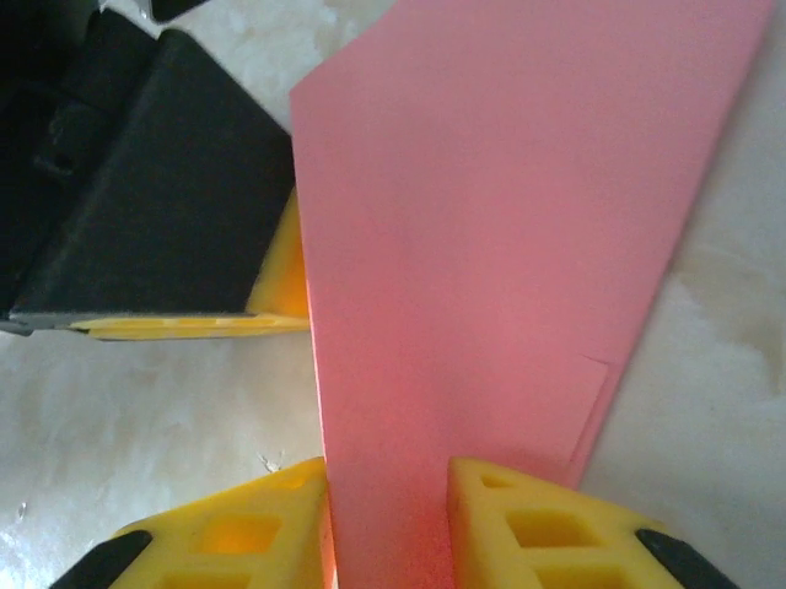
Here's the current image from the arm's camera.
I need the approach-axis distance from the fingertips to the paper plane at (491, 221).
The paper plane at (491, 221): 0.048 m.
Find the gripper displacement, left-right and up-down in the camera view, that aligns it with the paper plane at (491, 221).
Adjust 0.024 m right and 0.038 m up.
